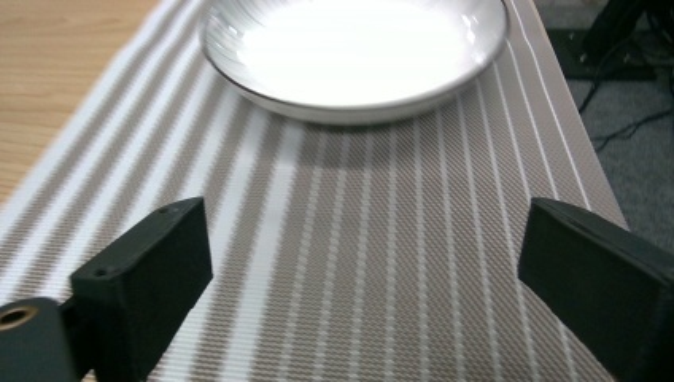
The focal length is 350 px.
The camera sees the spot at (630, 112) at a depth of 111.7 centimeters.
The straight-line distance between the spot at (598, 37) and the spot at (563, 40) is 12.9 centimeters.
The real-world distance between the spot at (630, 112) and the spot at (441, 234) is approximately 135.3 centimeters.
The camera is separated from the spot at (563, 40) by 132.3 centimeters.
